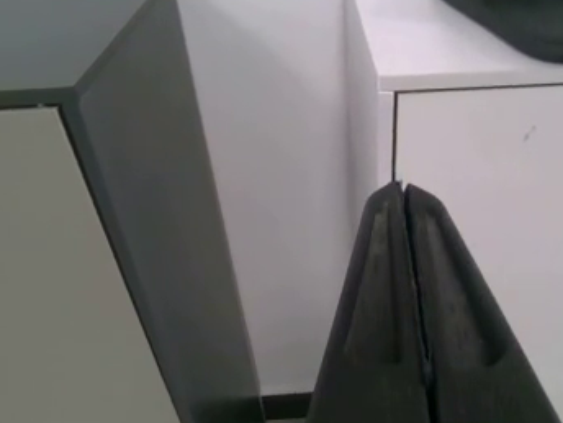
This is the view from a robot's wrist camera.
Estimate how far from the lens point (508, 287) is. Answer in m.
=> 0.568 metres
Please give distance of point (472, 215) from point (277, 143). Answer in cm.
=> 41.5 centimetres
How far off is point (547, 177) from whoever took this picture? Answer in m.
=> 0.480 metres
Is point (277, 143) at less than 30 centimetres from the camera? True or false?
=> false
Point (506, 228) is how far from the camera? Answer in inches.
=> 20.5 inches
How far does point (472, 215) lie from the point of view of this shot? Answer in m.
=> 0.513 metres
